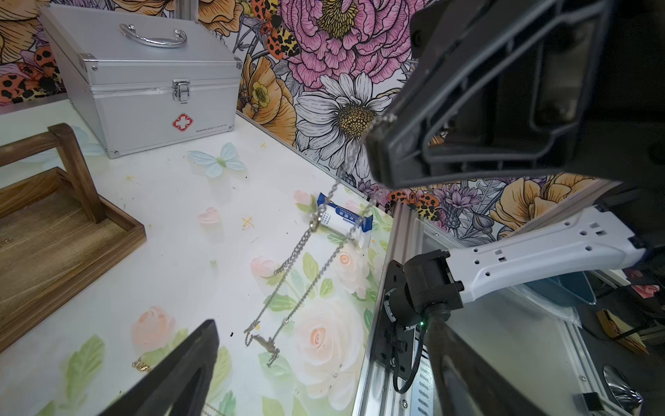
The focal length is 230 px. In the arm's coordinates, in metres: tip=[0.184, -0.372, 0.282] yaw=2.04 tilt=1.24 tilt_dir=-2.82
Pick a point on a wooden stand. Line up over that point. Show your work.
Wooden stand: at (68, 234)
Where the gripper would land: (237, 398)
Error right in the picture ≈ -0.263 m
Error up in the picture ≈ 0.156 m
Picture right, in the arm's axes = (cos(yaw), sin(yaw)) = (cos(2.04), sin(2.04)) = (-0.452, 0.892)
Picture up, in the arm's axes = (-sin(yaw), cos(yaw)) = (-0.892, -0.452)
Move = error right × picture right + error up × picture up = -0.263 × (-0.452, 0.892) + 0.156 × (-0.892, -0.452) = (-0.020, -0.305) m
Goal = tip + move = (0.184, -0.372) + (-0.020, -0.305) = (0.164, -0.677) m
Length of the move = √((-0.020)² + (-0.305)²) = 0.306 m
Lined up already (within 0.02 m)? 0.306 ≥ 0.02, so no
